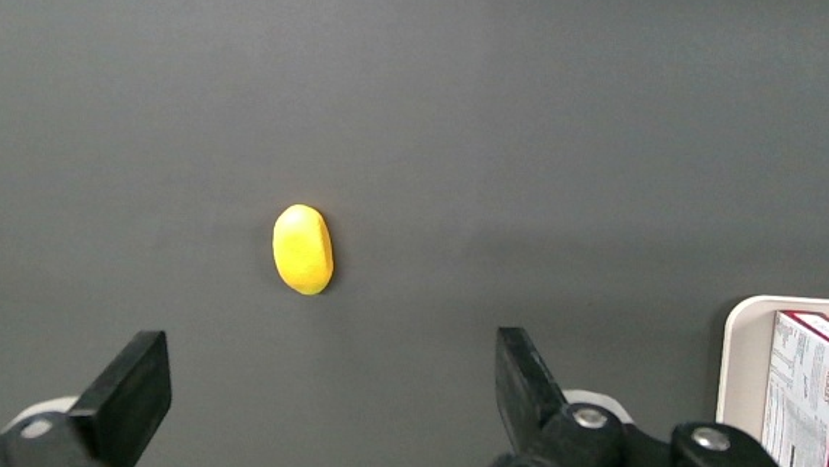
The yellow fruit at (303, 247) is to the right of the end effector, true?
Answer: no
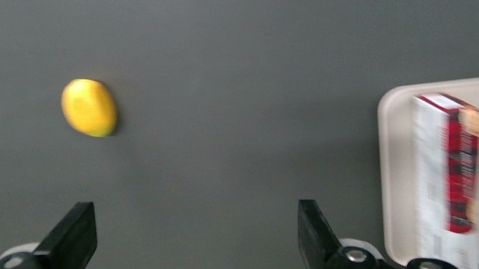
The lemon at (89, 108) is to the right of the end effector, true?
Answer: no
